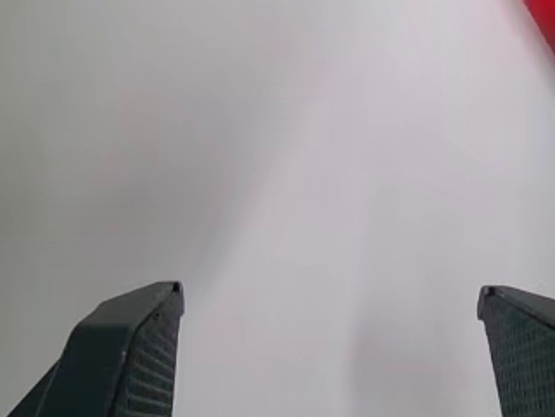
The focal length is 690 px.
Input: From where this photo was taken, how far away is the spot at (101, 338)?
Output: Looking through the camera, the spot at (101, 338) is about 0.07 m away.
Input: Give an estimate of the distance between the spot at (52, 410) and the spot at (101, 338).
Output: A straight line from the spot at (52, 410) to the spot at (101, 338) would be 0.01 m long.
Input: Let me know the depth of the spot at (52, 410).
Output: From the lens, the spot at (52, 410) is about 0.06 m away.
